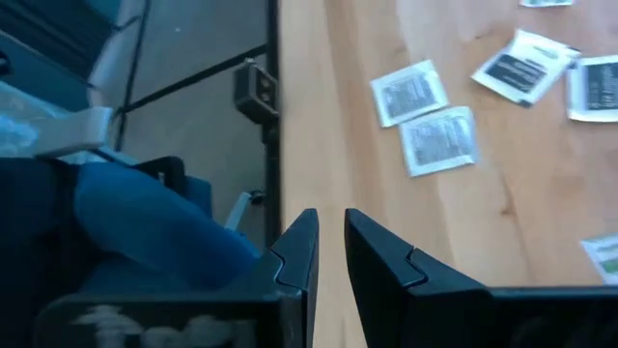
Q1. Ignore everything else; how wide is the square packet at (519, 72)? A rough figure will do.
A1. approximately 6 cm

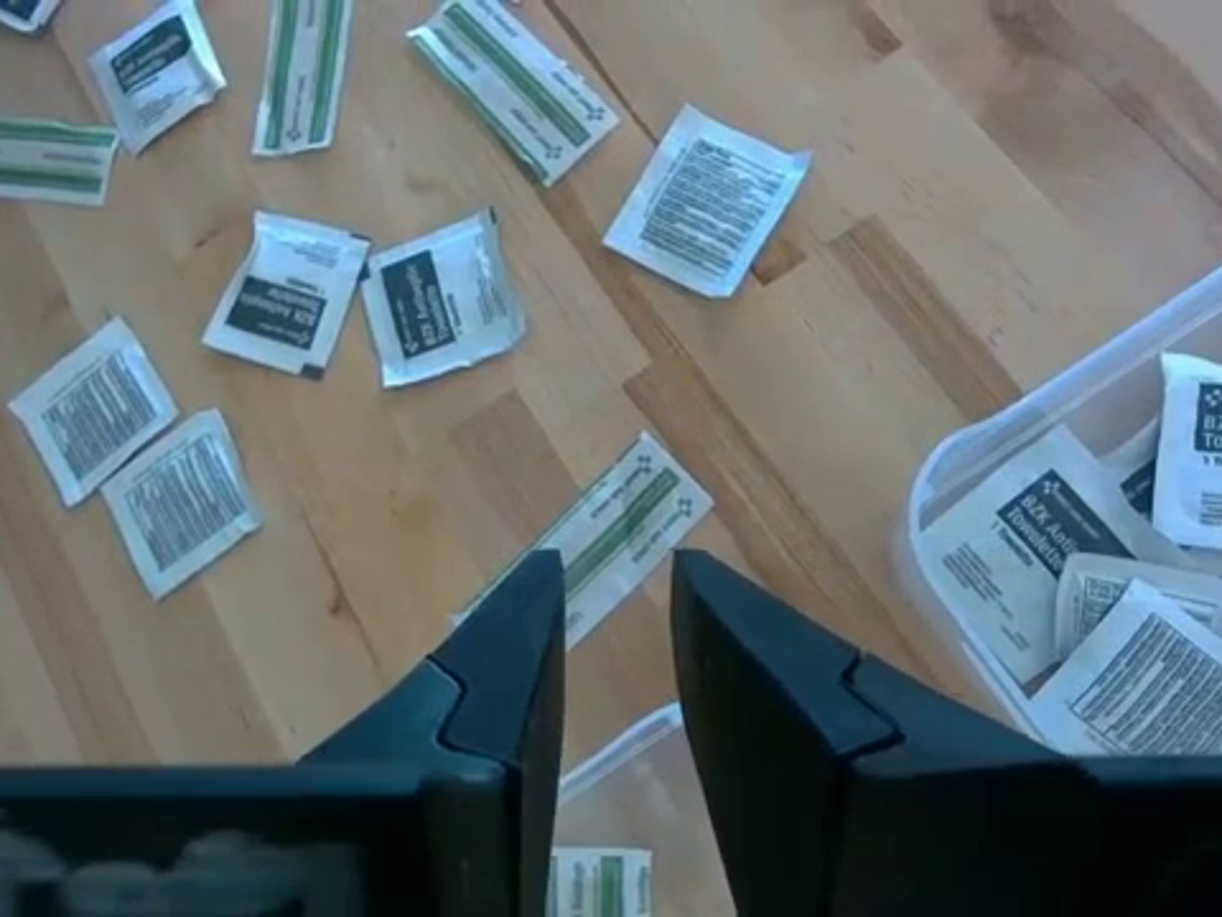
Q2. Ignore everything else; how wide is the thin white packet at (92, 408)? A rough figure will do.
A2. approximately 6 cm

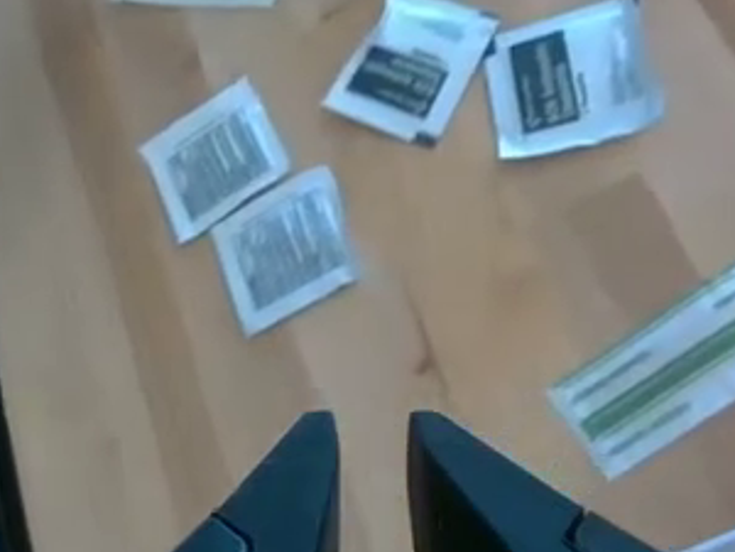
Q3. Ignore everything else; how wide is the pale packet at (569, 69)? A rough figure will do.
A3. approximately 5 cm

